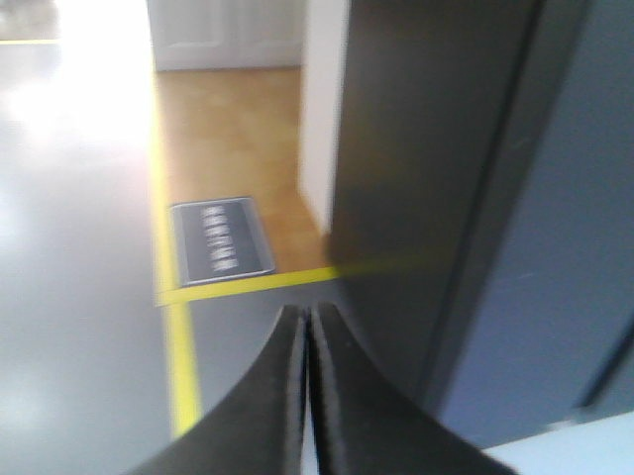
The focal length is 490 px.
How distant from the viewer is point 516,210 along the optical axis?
0.664 metres

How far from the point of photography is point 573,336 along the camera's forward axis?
0.902 meters

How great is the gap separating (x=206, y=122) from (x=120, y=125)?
1.285 feet

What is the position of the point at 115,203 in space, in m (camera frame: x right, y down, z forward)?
(-0.694, -0.048, 1.797)

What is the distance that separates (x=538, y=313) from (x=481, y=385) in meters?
0.191

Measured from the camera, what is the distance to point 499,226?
2.279 ft

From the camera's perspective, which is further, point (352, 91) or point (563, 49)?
point (352, 91)

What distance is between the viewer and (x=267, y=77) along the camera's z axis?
2.804 meters

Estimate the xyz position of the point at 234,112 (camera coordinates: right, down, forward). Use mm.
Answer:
(-352, -519, 2430)

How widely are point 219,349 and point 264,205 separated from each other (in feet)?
2.162

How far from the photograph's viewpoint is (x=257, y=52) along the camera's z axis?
9.621ft

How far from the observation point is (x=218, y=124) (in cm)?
232.4

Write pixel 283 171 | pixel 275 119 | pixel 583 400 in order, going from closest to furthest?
pixel 583 400
pixel 283 171
pixel 275 119

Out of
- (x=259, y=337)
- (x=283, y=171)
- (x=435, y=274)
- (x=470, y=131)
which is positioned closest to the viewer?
(x=470, y=131)

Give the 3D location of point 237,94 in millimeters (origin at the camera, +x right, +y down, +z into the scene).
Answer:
(-362, -652, 2610)

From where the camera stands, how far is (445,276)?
0.848 metres

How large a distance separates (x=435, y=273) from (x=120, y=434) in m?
0.793

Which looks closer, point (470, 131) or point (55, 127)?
point (470, 131)

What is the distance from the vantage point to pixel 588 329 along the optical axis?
90.1cm

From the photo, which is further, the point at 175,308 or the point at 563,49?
the point at 175,308

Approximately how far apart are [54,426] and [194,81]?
2.020m

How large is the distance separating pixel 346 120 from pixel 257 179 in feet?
2.612

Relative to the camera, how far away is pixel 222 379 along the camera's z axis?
4.007ft
